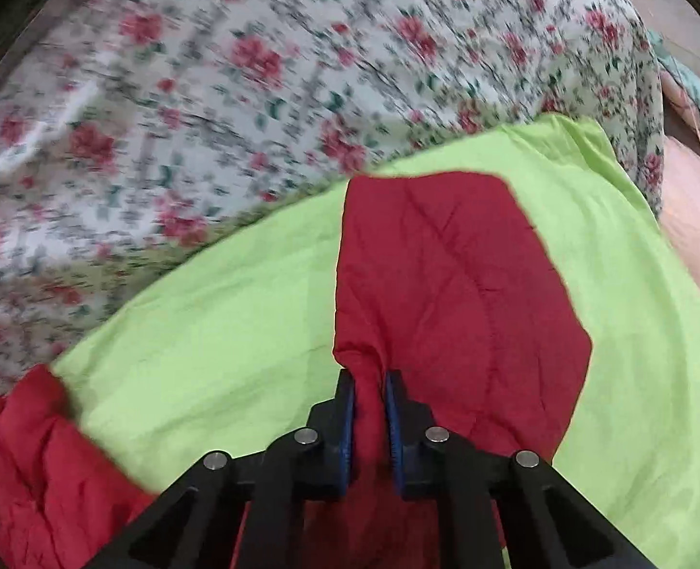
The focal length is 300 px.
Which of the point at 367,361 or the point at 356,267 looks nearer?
the point at 367,361

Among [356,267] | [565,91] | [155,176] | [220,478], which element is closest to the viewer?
[220,478]

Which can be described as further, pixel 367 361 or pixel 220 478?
pixel 367 361

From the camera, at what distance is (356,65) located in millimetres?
211

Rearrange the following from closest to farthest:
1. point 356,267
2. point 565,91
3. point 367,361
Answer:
point 367,361, point 356,267, point 565,91

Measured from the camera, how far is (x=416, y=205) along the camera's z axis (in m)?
0.199

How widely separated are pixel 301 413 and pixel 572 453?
17.2cm

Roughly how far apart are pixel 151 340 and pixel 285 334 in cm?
13.8

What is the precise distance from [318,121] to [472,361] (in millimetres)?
218

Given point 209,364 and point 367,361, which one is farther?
point 209,364

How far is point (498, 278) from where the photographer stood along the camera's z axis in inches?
6.56

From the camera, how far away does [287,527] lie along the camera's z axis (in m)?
0.043

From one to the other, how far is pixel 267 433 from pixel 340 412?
10.5cm

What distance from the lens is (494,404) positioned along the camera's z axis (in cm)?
12.5

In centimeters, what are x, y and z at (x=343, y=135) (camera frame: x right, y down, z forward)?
(-0.7, -13.1, 23.9)

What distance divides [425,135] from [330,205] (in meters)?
0.120

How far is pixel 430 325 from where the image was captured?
0.148m

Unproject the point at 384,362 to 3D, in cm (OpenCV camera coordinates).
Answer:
(1.5, 3.5, 13.1)

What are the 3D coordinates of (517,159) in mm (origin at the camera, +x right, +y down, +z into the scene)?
(171, -133, 254)

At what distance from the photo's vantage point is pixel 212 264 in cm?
24.0

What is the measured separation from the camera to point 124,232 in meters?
0.194

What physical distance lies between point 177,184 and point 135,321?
14.0cm

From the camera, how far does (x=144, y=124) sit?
170 mm
